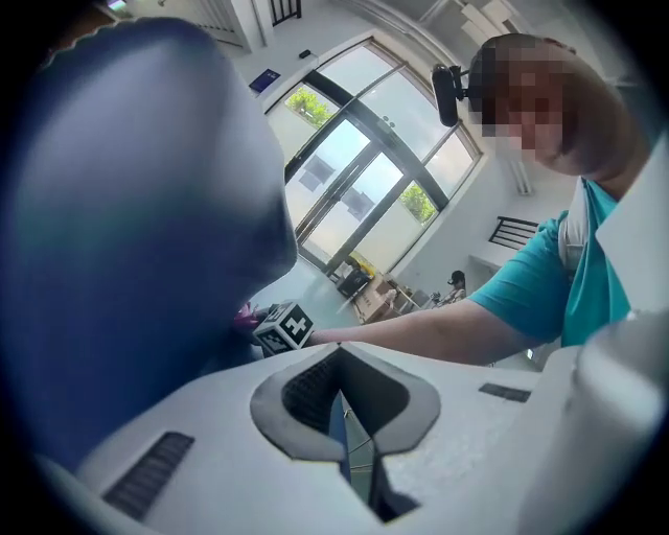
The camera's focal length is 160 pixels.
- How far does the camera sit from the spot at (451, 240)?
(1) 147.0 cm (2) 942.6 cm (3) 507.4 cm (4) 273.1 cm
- (4)
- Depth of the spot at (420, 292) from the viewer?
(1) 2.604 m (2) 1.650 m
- (1)
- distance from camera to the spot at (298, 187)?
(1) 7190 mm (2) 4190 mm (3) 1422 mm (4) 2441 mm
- (4)
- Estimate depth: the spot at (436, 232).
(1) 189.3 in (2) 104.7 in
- (2)
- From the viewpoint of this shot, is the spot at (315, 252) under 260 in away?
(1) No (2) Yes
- (2)
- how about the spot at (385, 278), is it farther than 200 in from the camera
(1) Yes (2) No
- (2)
